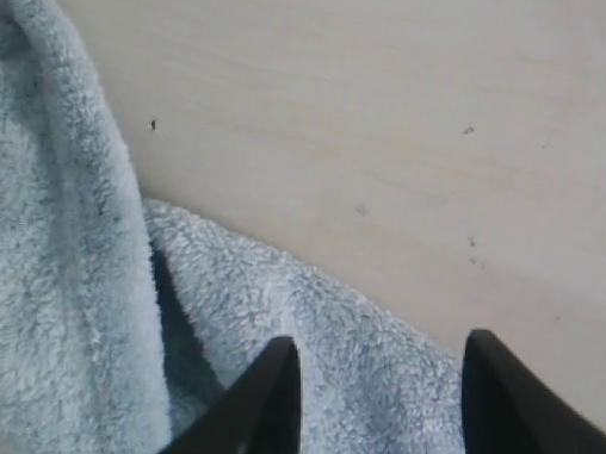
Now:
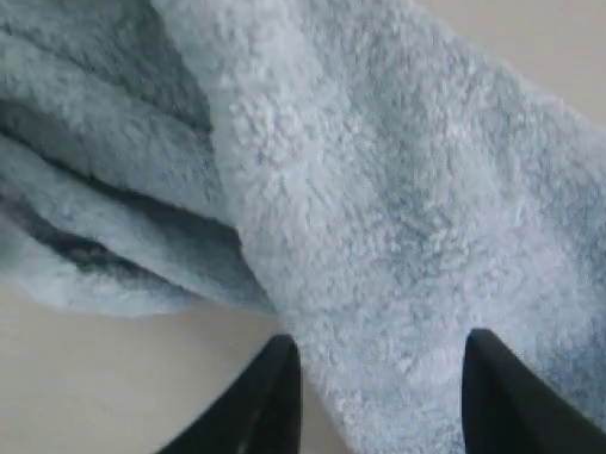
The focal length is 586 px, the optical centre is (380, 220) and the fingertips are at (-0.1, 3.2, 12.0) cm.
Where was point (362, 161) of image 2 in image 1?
out of view
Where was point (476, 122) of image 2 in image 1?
[446, 417]
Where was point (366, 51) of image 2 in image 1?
[357, 359]
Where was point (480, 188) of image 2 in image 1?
out of view
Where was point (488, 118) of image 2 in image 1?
[456, 413]
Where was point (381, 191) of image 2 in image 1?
out of view
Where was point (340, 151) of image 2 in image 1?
[337, 448]
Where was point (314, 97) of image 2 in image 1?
[317, 402]
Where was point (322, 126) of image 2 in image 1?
[323, 427]
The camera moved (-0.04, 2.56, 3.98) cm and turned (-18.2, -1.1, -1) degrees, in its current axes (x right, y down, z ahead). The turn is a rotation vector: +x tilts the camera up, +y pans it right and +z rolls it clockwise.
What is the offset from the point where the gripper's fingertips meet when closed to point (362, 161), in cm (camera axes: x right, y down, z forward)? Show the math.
Match in image 1: out of view, so can't triangulate
Depth by eye ≈ 14.3 cm
Right of the camera = (x - centre x) × depth / focal length = (362 - 380) × 14.3 / 586 = -0.4 cm
Down from the camera = (y - centre y) × depth / focal length = (161 - 220) × 14.3 / 586 = -1.4 cm
Offset = (right, down, depth) - fingertips = (-0.4, -1.4, 14.3) - (-0.1, 3.2, 12.0) = (-0.3, -4.6, 2.3) cm
Is that point where the fingertips would close? no
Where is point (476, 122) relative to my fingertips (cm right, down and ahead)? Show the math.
Match in image 1: (446, 417)
Lens distortion: small
Corrected for the turn = (446, 417) rotated by (18.2, 1.1, 1) degrees = (452, 225)
Shift in y = 225 - 122 = 103 px
Pixels from centre = 225 - 220 = 5 px
Depth = (focal length × move down - pixels from centre × move ahead) / shift = (586 × 2.56 - 5 × 3.98) / 103 = (1500.16 - 19.9) / 103 = 1480.26 / 103 = 14.4 cm
Right of the camera = (x - centre x) × depth / focal length = (476 - 380) × 14.4 / 586 = 2.4 cm
Down from the camera = (y - centre y) × depth / focal length = (122 - 220) × 14.4 / 586 = -2.4 cm
Offset = (right, down, depth) - fingertips = (2.4, -2.4, 14.4) - (-0.1, 3.2, 12.0) = (2.5, -5.6, 2.4) cm
Is that point where the fingertips would close? no
